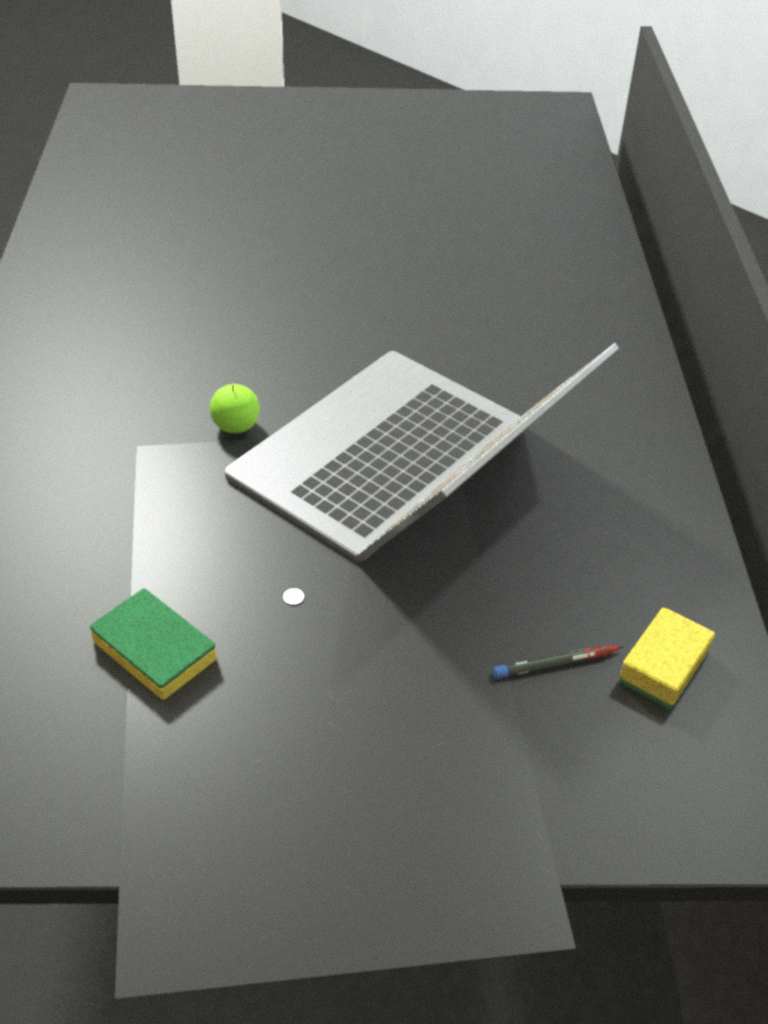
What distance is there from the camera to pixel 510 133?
2.00 metres

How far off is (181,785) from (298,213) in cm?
101.4

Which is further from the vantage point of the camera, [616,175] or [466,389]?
[616,175]

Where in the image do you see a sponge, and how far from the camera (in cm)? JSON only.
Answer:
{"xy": [666, 658], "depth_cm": 115.3}

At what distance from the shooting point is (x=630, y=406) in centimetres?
148.4

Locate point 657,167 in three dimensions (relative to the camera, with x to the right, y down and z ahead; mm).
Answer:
(452, -570, 1936)

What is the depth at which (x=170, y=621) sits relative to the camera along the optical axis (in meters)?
1.18

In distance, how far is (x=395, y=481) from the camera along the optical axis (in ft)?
4.44

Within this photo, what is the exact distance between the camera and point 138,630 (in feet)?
3.84

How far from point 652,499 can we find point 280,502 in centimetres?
43.1

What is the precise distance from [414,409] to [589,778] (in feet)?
1.77

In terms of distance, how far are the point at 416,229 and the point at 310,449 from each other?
0.54 m

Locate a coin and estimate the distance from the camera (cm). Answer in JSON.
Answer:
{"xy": [293, 596], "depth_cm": 123.8}

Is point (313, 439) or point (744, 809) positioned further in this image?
point (313, 439)

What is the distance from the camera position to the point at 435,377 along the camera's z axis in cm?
149.5

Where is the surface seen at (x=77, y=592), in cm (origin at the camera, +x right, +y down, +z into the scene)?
(-32.4, 8.5, 123.7)

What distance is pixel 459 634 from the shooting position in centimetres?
120.9

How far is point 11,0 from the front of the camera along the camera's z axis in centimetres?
443.4
